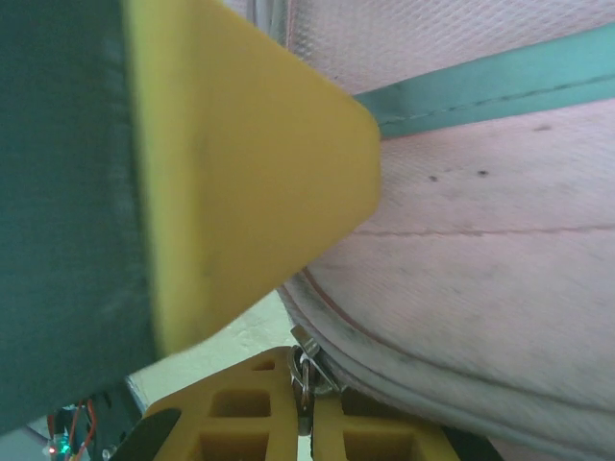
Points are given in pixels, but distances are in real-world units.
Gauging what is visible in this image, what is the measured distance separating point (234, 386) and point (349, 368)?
2.2 centimetres

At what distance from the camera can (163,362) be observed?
29.4cm

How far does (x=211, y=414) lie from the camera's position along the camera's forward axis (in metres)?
0.064

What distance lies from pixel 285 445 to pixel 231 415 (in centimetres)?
2.2

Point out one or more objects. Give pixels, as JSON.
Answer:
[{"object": "backpack", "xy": [479, 240]}]

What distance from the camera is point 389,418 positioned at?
0.210ft

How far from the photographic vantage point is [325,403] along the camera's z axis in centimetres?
6.8

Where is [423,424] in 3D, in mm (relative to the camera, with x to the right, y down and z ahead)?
(19, 32, 61)

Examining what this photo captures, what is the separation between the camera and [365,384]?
0.069 meters

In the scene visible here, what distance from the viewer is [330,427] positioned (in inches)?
2.32

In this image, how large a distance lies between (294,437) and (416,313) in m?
0.034

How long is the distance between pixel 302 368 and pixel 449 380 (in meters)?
0.029

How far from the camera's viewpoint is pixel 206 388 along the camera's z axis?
0.070 meters

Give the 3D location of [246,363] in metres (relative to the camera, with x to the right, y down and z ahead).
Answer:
(-0.014, 0.029, 0.082)

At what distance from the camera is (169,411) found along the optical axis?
0.063 m
